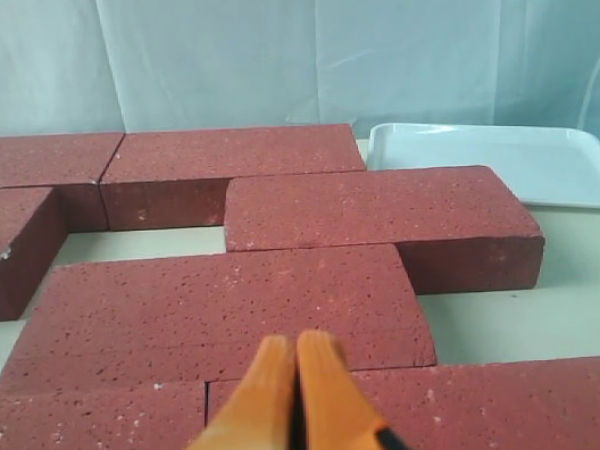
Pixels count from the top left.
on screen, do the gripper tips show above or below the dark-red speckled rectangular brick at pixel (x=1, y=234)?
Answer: below
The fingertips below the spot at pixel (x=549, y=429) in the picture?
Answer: no
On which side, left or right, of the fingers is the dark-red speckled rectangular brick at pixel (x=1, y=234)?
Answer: left
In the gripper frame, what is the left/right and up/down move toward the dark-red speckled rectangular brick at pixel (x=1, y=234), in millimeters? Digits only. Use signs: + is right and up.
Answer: [-222, -82]
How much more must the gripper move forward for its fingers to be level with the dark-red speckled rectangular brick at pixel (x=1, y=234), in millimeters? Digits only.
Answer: 298
